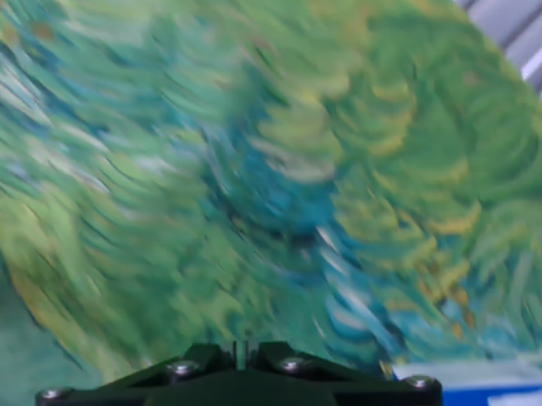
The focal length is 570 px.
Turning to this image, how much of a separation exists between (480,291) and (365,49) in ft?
0.54

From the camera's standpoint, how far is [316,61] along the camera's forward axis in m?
0.35

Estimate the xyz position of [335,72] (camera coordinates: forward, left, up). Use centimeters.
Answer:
(34.9, -3.9, 8.0)

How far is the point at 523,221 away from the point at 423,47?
0.12 metres

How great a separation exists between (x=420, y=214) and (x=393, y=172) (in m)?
0.03

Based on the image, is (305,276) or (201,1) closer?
(201,1)

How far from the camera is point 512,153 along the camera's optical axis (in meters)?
0.35

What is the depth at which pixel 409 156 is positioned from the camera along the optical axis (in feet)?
1.17

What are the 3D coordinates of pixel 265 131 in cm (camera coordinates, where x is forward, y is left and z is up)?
(35.2, 0.3, 4.4)

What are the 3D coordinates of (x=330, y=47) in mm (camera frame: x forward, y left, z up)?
(347, -36, 95)

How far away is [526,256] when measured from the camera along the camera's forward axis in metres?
0.36

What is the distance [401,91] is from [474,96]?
44 millimetres

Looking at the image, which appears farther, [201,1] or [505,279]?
[505,279]

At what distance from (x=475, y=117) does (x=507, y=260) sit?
91 mm

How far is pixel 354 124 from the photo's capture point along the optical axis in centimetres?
35.2

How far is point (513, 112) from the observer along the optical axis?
35.2 centimetres

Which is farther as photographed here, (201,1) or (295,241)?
(295,241)

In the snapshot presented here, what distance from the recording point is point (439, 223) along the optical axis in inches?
14.22

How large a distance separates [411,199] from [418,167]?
0.02m

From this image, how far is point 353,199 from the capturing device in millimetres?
359

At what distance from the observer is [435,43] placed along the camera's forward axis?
0.35 metres
